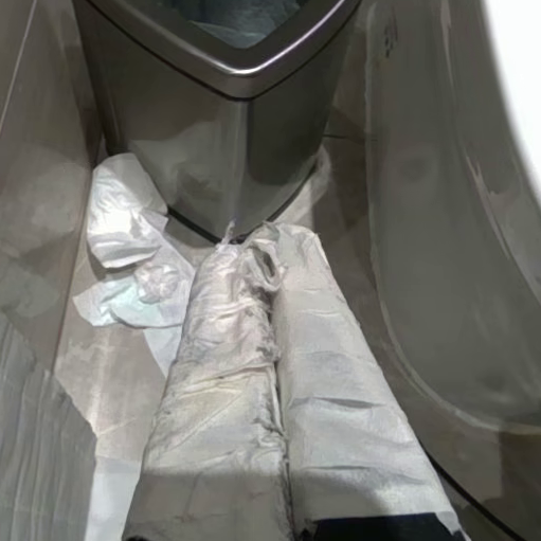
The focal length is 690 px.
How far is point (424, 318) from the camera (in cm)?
66.2
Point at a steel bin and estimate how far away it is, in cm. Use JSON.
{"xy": [214, 59], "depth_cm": 50.2}
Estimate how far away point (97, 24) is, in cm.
55.8
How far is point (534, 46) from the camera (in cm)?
35.5
